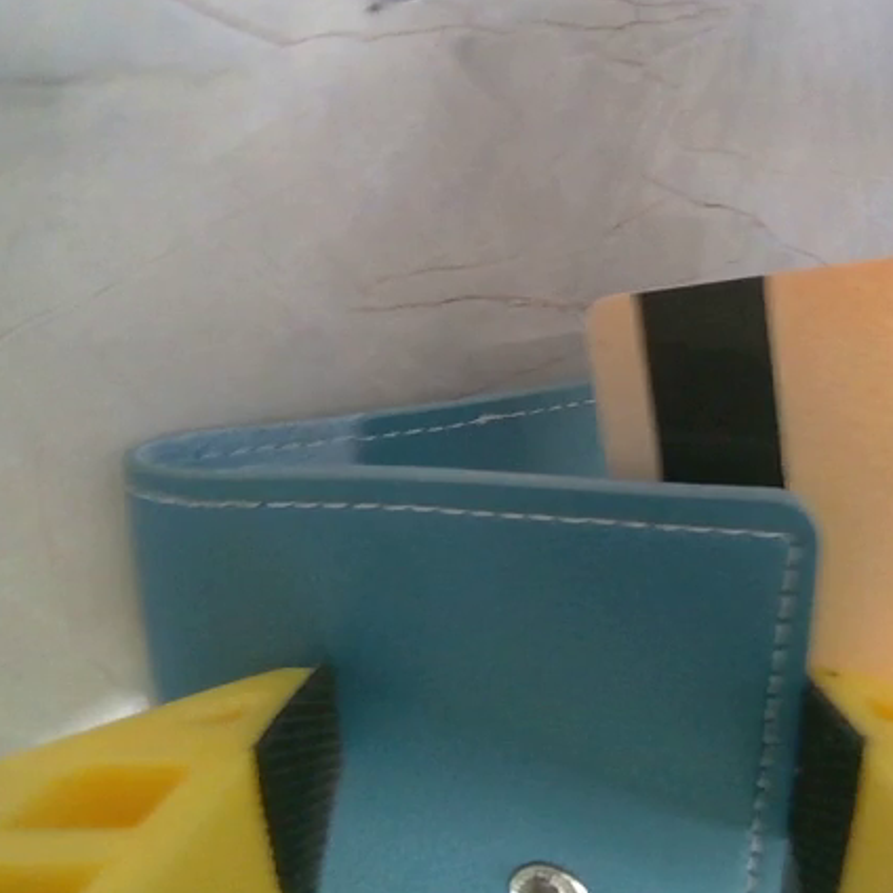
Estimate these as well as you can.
depth at the card holder at column 565, row 645 = 8.5 cm
shift to point the gripper at the card holder at column 565, row 645 = right 0.1 cm and up 1.3 cm
